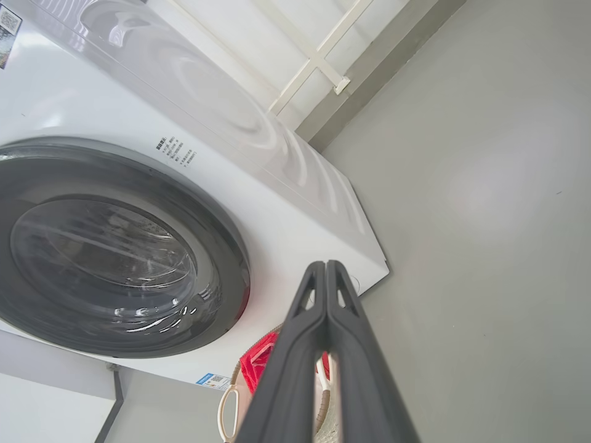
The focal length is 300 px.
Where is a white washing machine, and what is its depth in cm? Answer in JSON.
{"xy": [136, 211], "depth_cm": 48.6}
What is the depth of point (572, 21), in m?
0.64
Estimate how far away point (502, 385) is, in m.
0.42
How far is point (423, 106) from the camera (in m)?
0.93
